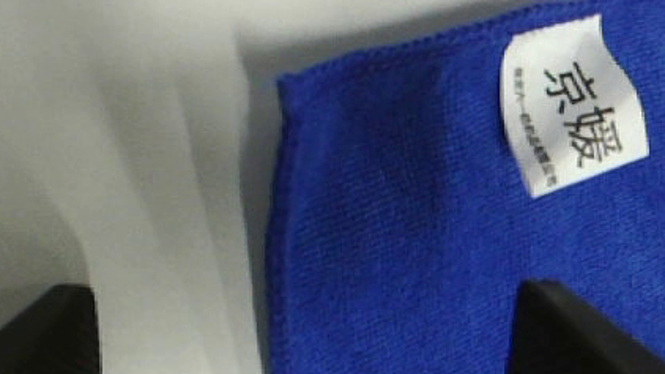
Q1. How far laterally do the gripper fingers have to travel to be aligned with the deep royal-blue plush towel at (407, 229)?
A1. Around 2.1 cm to the right.

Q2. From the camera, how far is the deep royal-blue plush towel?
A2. Around 14.7 cm.

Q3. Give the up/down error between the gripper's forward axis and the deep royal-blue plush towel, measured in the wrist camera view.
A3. Looks like 0.4 cm up.

